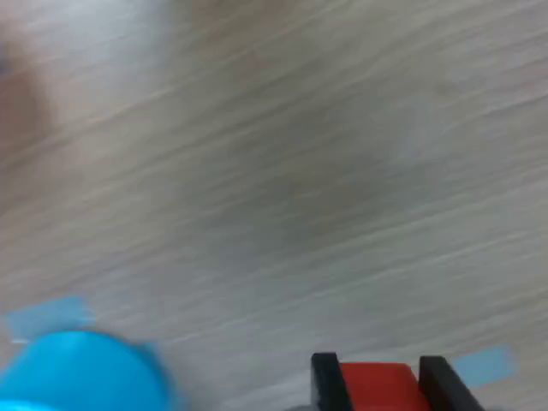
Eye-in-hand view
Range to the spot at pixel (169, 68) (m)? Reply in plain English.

I'd say 0.233 m.

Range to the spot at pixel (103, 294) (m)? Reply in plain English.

I'd say 0.266 m.

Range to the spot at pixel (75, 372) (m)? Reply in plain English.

I'd say 0.233 m.

